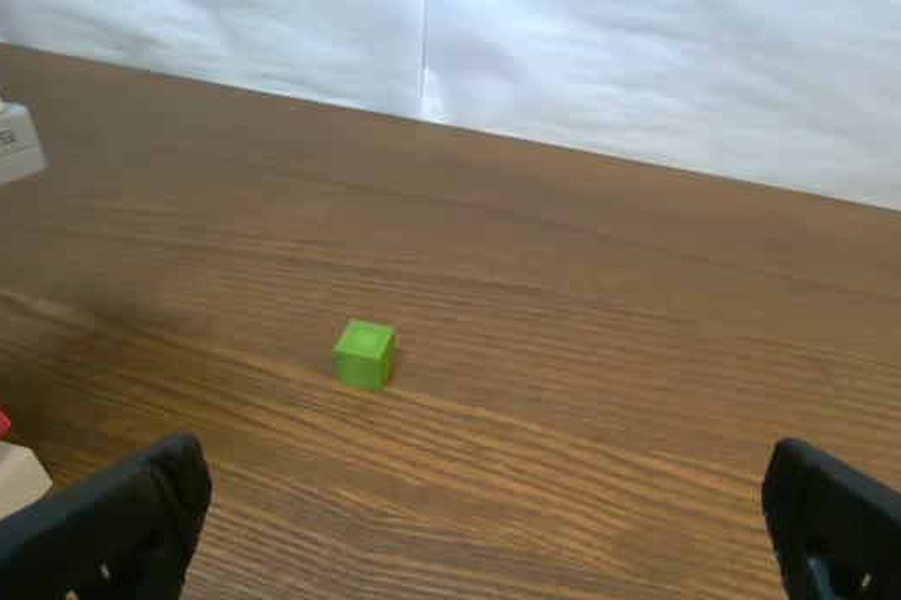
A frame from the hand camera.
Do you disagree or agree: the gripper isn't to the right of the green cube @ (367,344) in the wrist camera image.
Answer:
Disagree.
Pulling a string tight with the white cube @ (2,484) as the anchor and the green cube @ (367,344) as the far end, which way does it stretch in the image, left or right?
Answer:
Right.
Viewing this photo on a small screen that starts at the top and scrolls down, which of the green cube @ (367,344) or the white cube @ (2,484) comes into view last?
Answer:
The white cube.
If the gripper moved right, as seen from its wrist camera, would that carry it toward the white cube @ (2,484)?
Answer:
No.
